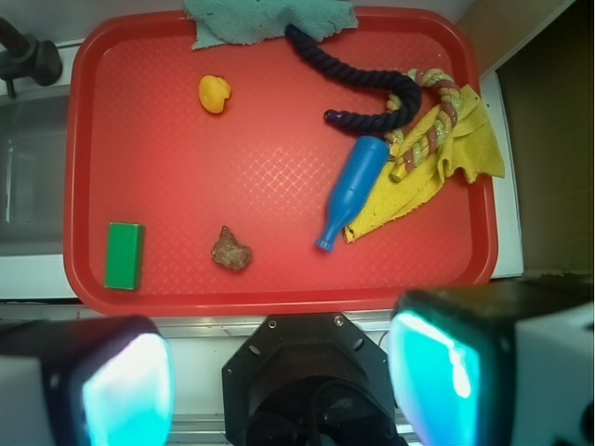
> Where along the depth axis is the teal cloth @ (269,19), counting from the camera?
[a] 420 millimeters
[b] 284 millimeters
b
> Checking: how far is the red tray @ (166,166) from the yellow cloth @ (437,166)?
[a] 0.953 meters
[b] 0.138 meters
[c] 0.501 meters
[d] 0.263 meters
d
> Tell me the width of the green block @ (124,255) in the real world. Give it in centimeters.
3.1 centimeters.
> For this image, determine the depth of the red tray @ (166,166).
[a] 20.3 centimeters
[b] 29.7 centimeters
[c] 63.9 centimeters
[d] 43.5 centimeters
b
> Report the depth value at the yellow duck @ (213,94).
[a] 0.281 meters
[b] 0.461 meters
a
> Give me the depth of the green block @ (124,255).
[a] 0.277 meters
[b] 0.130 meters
a
